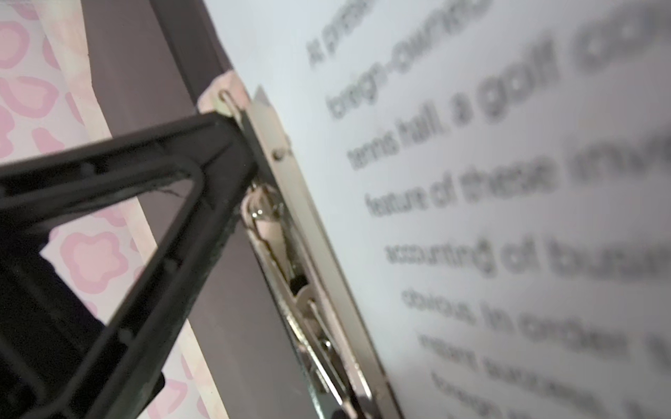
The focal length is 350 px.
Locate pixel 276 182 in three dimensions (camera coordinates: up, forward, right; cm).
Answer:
(0.6, 8.5, -1.4)

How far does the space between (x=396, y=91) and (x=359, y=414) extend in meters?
0.075

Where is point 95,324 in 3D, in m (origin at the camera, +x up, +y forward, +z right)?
(-0.026, 0.086, -0.057)

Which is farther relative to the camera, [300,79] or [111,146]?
[111,146]

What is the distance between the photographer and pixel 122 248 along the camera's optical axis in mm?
593

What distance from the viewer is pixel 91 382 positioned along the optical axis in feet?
0.241

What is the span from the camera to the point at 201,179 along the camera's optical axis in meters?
0.086

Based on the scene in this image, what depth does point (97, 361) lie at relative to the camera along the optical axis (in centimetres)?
7.6

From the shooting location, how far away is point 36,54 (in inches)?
22.08

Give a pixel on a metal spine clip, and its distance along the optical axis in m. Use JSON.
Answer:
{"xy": [290, 238], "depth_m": 0.092}

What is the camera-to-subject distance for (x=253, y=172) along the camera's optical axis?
0.293 feet

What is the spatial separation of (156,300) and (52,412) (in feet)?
0.084

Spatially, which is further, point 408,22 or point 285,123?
point 285,123

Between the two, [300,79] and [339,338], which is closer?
[300,79]

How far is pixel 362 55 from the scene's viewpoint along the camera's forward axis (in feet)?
0.155

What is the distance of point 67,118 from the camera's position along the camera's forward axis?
573 mm

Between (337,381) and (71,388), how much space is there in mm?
59
